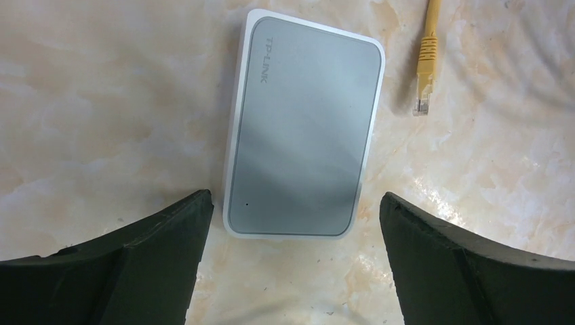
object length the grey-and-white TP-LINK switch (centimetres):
10.2
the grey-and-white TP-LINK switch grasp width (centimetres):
7.0
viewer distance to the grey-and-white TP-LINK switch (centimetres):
13.8
